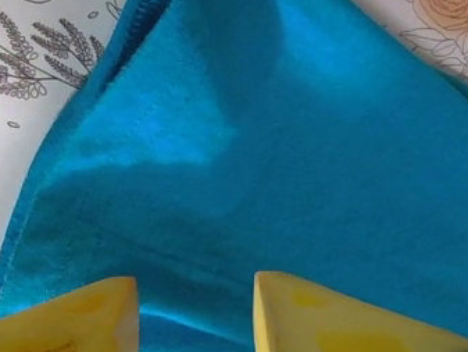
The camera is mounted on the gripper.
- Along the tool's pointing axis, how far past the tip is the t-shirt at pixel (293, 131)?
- 3.1 inches
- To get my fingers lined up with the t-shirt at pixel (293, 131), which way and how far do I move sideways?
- right 1.2 inches
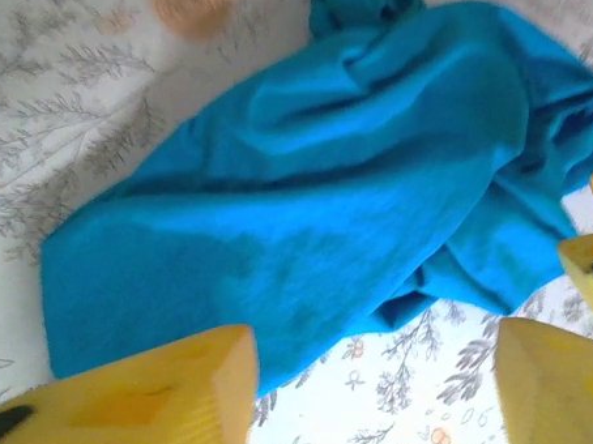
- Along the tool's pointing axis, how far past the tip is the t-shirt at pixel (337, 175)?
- 5.1 inches
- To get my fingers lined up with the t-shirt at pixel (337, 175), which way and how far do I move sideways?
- left 0.6 inches
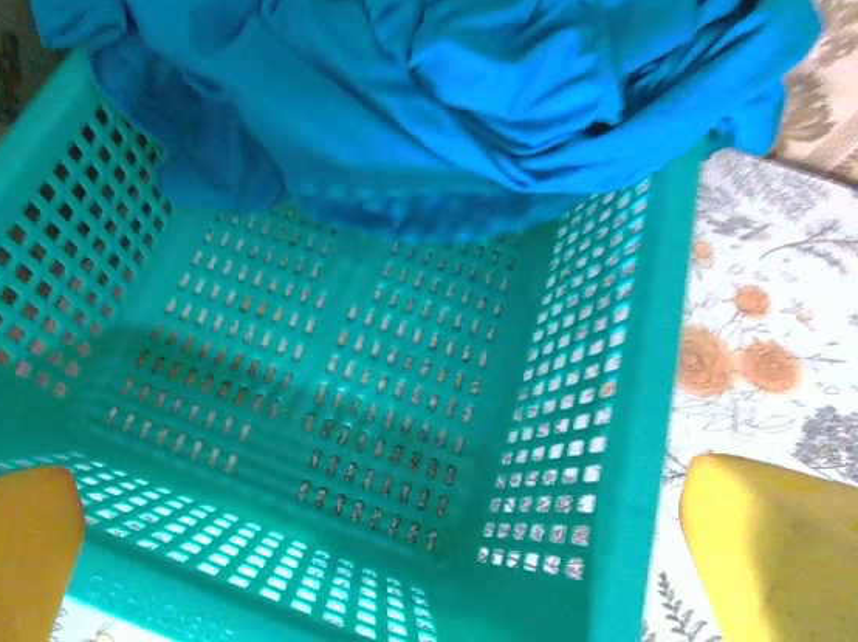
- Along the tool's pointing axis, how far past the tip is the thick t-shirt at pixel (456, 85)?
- 7.5 inches
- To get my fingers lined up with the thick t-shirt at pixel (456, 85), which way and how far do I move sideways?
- right 1.3 inches
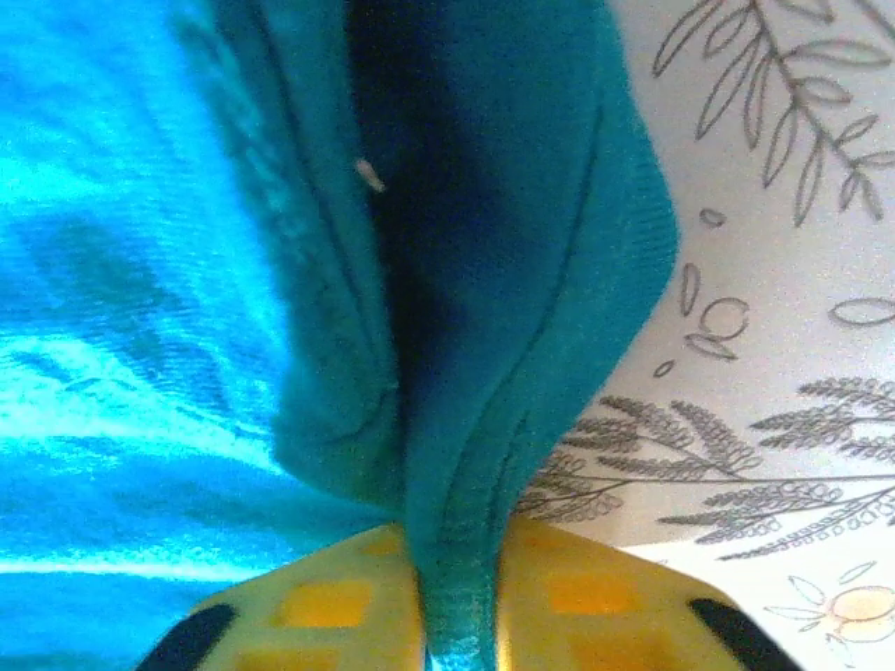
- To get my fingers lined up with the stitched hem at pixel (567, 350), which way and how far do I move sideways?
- right 0.5 inches
